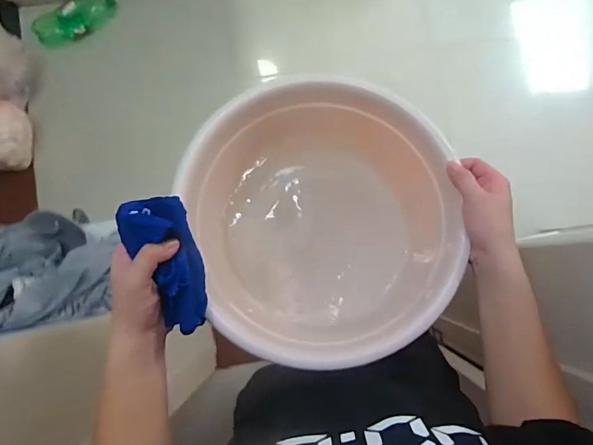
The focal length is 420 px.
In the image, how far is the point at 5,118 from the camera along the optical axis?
4.641 ft

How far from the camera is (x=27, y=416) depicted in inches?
22.51

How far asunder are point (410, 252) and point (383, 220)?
63mm

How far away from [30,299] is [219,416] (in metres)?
0.638

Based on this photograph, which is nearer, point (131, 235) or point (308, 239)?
point (131, 235)

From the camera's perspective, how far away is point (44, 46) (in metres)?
1.639

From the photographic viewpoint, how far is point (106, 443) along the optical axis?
0.419m

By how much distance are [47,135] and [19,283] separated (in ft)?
2.515

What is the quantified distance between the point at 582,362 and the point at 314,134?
0.497 metres

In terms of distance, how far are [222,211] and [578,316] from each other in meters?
0.519

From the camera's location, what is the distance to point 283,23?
8.522 ft

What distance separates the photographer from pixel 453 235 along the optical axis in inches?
19.64

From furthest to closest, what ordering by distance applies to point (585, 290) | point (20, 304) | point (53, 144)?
point (53, 144) > point (20, 304) > point (585, 290)

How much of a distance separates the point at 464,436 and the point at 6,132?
160.2 centimetres

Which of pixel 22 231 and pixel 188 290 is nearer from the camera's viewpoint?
pixel 188 290

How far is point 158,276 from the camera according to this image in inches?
16.68

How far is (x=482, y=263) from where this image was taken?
46.9 centimetres

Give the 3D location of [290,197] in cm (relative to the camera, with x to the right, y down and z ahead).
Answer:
(-0.7, -3.7, 62.1)

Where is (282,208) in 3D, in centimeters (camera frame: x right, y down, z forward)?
(-2.0, -2.0, 62.0)

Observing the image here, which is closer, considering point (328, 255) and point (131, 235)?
point (131, 235)

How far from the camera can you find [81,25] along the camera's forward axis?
5.252 ft

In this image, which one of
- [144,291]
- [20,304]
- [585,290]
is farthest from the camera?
[20,304]

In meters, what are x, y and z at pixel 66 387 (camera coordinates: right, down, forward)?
(-0.330, 0.238, 0.628)
